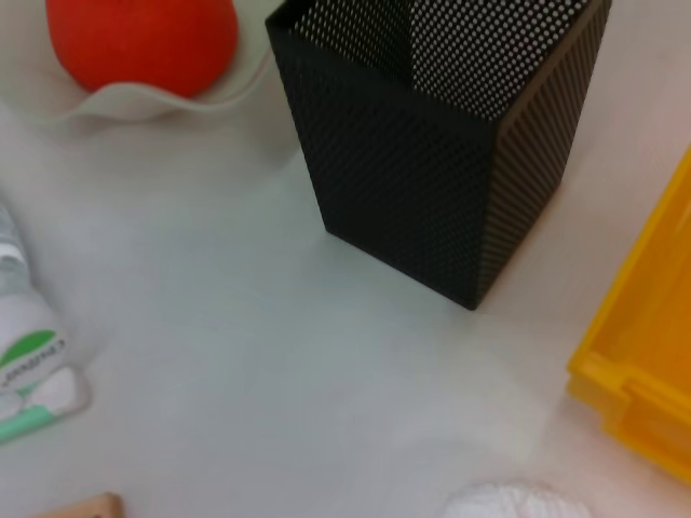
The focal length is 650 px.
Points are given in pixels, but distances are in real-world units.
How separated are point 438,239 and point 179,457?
122 millimetres

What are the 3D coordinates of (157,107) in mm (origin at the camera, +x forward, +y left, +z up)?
(281, 83, 65)

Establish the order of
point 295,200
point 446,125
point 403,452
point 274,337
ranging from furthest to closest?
point 295,200 → point 274,337 → point 403,452 → point 446,125

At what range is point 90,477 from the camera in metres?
0.238

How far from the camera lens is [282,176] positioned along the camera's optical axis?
0.293 metres

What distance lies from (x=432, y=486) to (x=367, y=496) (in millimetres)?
22

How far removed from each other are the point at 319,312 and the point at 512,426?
84 mm

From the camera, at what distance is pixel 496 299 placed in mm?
252

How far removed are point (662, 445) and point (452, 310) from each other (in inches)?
3.37

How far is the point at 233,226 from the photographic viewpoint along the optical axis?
28.3 centimetres

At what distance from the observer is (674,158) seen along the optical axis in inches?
10.79

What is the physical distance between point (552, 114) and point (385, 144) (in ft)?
0.164

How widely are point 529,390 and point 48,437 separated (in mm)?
178

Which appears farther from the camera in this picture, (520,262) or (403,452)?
(520,262)

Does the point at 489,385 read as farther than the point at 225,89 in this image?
No

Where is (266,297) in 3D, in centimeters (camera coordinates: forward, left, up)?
(26.4, 3.5, -1.5)

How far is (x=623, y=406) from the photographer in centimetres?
18.1

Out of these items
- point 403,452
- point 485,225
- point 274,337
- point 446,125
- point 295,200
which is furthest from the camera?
point 295,200

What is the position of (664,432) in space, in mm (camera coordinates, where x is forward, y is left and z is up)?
(187, -88, -49)

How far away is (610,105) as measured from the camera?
0.952 feet

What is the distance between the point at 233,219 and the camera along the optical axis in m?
0.285

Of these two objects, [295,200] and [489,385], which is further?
[295,200]

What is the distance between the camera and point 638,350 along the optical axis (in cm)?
23.6
